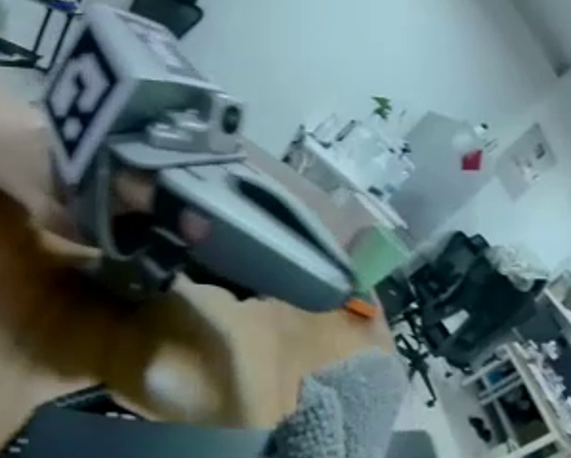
pixel (x=430, y=281) compared to pixel (x=342, y=165), nearer - pixel (x=342, y=165)
depth of pixel (x=279, y=357) - 0.23 meters
spatial distance pixel (x=486, y=107) to pixel (x=279, y=357) - 2.65 meters
pixel (x=62, y=401) distance from pixel (x=444, y=342) - 1.89 meters
pixel (x=62, y=401) depth estimate - 0.11 meters
pixel (x=444, y=342)/pixel (x=249, y=346) closer to camera - pixel (x=249, y=346)
sensor-to-pixel (x=486, y=107) distance - 2.05 meters
distance from pixel (x=249, y=346) to pixel (x=342, y=165) - 1.38 meters
